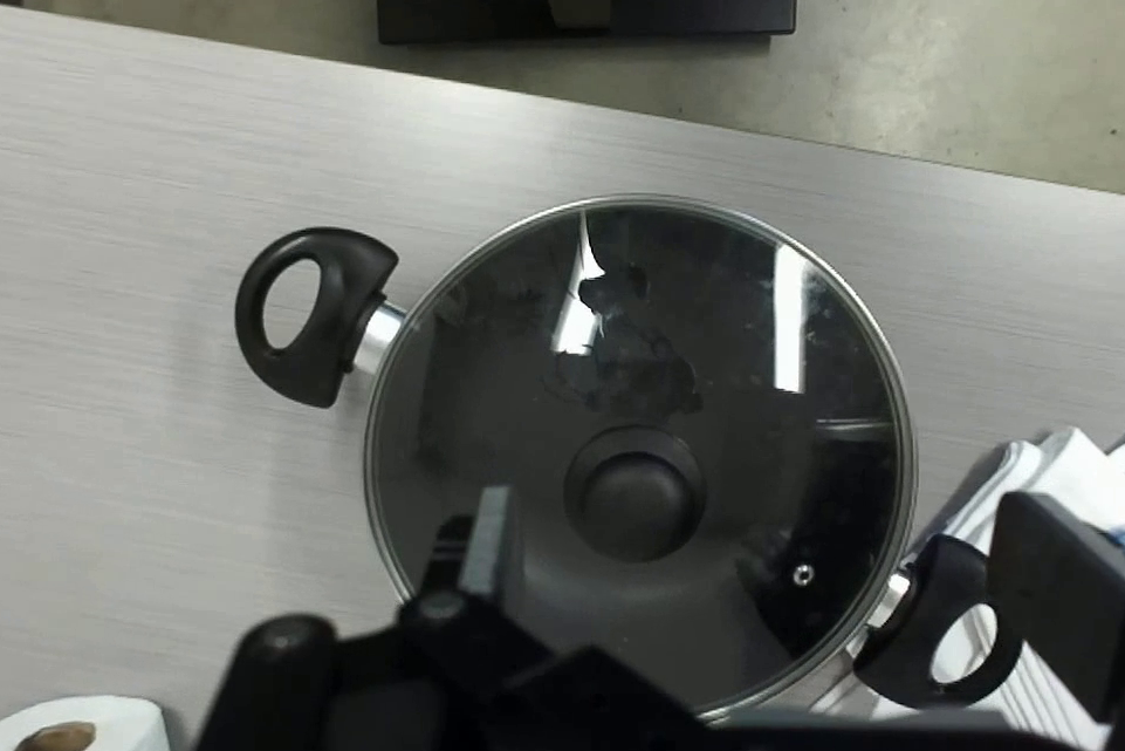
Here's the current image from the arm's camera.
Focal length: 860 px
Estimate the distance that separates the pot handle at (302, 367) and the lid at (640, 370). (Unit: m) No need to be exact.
Close to 0.15 meters.
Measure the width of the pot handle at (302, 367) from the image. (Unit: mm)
Somewhere near 56 millimeters.
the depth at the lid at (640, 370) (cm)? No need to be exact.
Around 38 centimeters.
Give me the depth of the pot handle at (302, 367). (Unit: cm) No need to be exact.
Somewhere near 38 centimeters.
